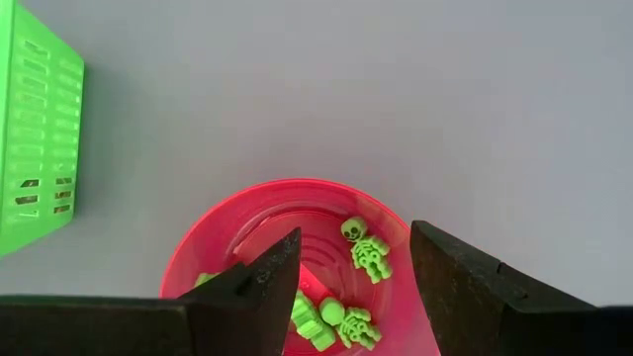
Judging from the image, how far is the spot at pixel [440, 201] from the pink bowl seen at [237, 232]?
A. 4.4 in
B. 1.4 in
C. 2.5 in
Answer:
A
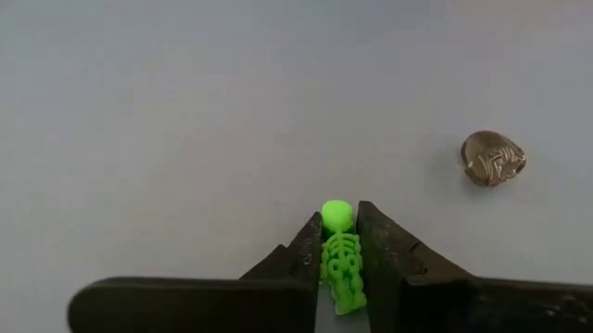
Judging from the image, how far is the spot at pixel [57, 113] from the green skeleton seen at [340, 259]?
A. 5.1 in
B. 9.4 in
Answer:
A
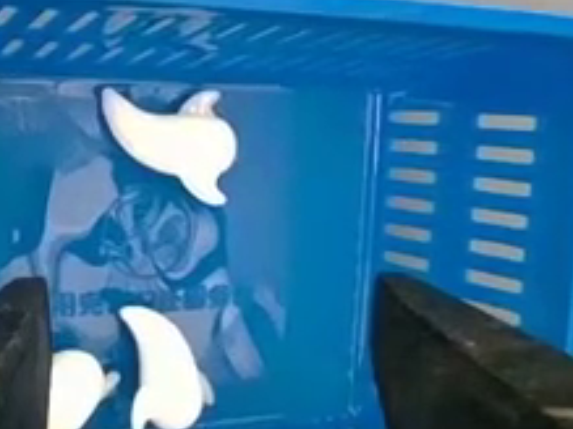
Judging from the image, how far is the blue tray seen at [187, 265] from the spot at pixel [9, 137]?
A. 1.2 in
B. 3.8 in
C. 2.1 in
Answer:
C
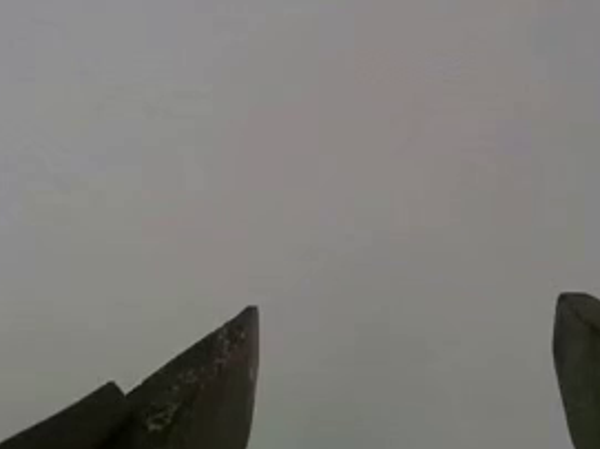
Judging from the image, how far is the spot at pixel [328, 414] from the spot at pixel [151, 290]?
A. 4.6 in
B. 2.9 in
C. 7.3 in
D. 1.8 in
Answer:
B
